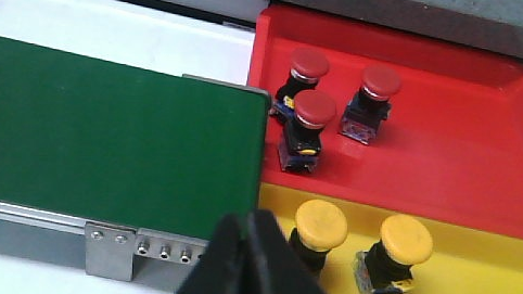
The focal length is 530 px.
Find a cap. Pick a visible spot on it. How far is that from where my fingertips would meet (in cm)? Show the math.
Where the fingertips would meet: at (257, 255), depth ≈ 11.7 cm
Cap: at (407, 241), depth ≈ 37.8 cm
Forward = object depth - fingertip depth = 37.8 - 11.7 = 26.1 cm
Right of the fingertips ≈ 11.2 cm
Down from the fingertips ≈ 6.1 cm
Total distance = sqrt(forward^2 + right^2 + down^2) = sqrt(26.1^2 + 11.2^2 + 6.1^2) = 29.0 cm
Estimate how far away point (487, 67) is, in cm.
61.9
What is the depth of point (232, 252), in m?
0.095
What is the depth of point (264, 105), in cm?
45.0
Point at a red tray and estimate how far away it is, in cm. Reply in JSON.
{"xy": [468, 153], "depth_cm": 55.4}
